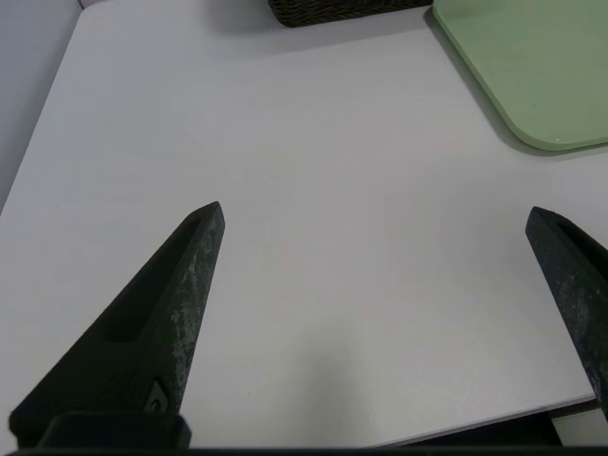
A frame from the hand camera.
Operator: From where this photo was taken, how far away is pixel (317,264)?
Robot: 27.8 centimeters
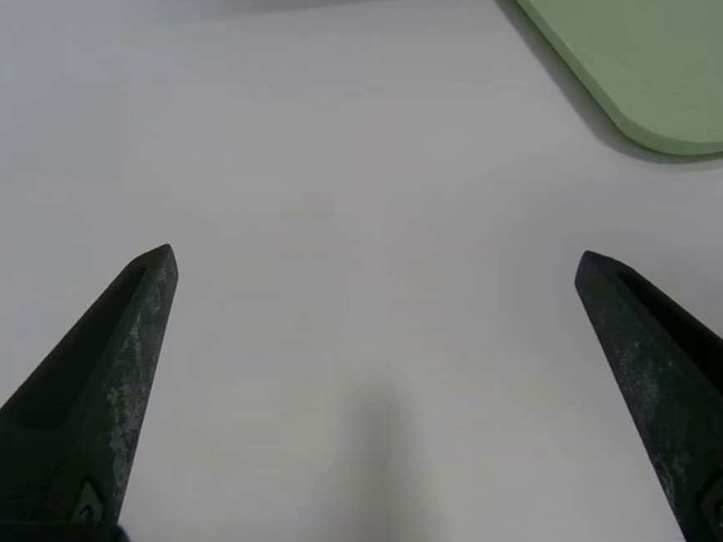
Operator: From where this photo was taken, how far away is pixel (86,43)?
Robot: 37.3 centimeters
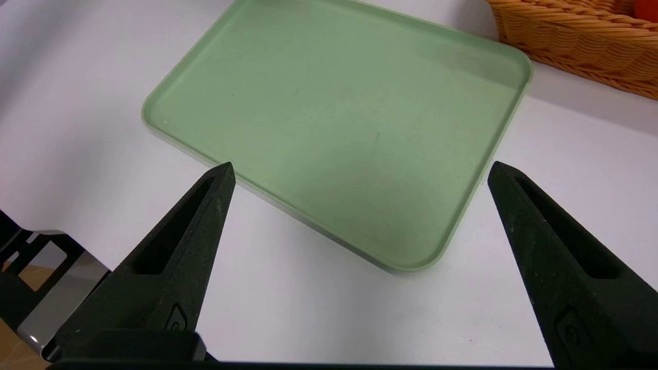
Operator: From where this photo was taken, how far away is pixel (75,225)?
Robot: 36.6 centimeters
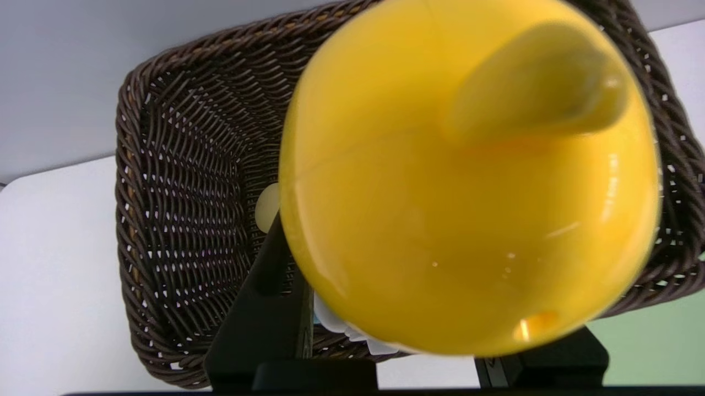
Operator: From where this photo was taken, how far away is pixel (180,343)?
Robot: 18.7 centimeters
